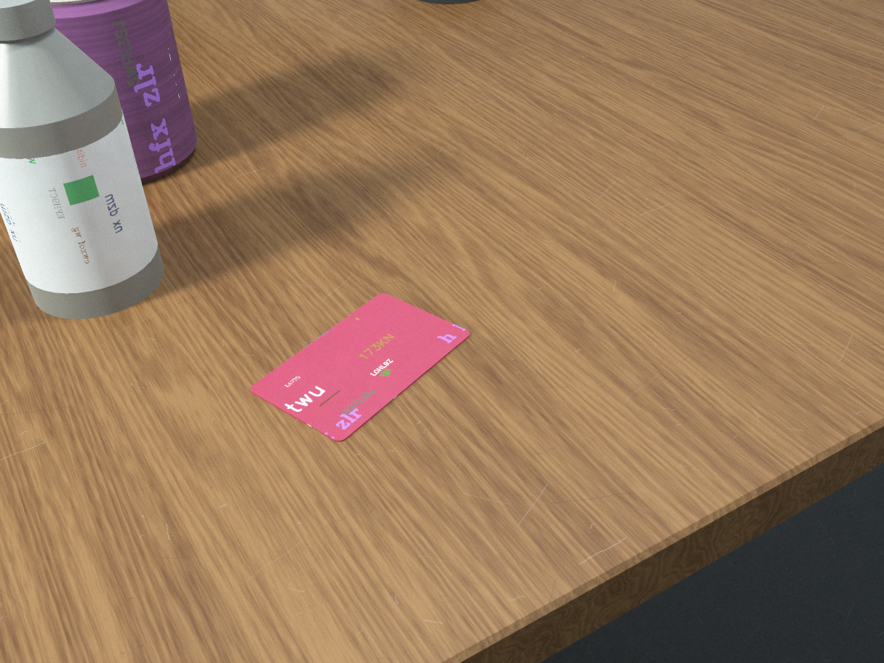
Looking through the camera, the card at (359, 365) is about 16 inches away.
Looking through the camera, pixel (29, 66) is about 15 inches away.
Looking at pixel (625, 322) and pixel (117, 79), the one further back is pixel (117, 79).
